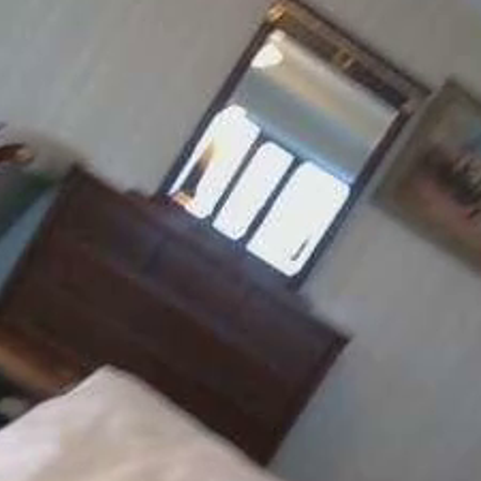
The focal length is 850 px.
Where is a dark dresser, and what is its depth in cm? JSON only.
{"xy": [165, 326], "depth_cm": 306.0}
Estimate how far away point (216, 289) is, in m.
3.058
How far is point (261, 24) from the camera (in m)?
3.343
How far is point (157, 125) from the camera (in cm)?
340.9
